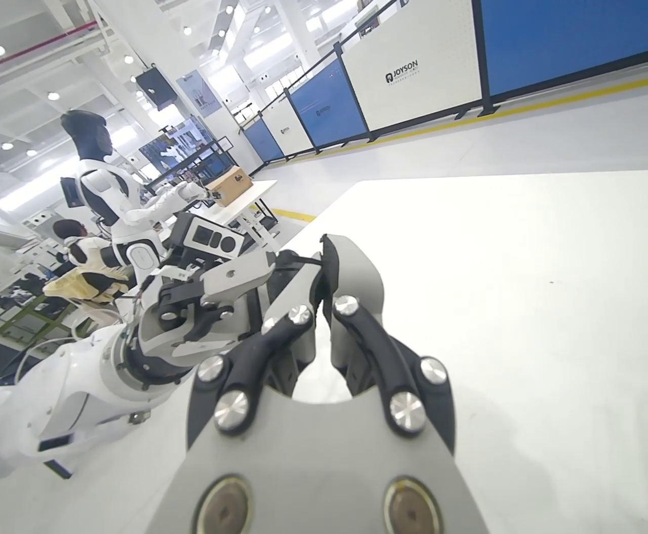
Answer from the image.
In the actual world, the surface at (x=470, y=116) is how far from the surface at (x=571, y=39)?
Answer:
0.74 m
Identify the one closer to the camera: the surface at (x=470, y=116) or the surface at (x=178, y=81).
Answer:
The surface at (x=470, y=116)
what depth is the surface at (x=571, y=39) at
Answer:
1.57 m
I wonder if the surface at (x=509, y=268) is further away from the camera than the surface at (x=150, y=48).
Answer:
No
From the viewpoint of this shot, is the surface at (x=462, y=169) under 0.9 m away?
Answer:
No
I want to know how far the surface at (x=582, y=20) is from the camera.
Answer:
1.48 m
